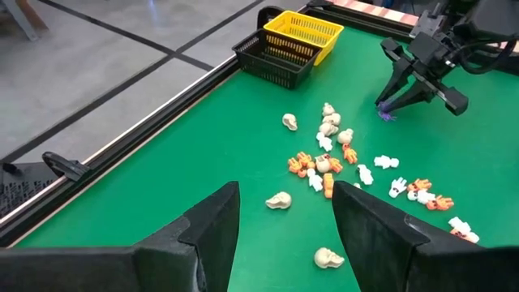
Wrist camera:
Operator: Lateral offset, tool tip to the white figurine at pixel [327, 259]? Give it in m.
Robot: Close to 0.07 m to the right.
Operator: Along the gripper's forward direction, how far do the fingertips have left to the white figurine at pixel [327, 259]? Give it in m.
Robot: Roughly 0.15 m.
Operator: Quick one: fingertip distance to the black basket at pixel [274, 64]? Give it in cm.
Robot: Something like 43 cm.
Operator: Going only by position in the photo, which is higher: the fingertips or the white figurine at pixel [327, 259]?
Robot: The fingertips are higher in the photo.
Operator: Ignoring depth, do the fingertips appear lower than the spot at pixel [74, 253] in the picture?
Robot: No.
